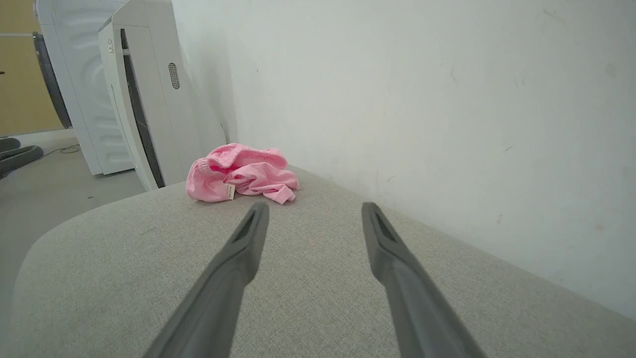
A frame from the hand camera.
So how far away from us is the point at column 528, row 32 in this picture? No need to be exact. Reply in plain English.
It's 13 inches away.

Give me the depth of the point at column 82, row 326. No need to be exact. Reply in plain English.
Estimated at 9 inches.

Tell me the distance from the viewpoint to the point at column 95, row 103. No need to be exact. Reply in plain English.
Its depth is about 52 inches.

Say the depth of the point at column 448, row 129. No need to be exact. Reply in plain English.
Its depth is about 18 inches.

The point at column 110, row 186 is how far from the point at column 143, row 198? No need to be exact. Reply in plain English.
Around 51 inches, point to point.

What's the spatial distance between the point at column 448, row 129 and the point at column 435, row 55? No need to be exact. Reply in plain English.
approx 5 inches

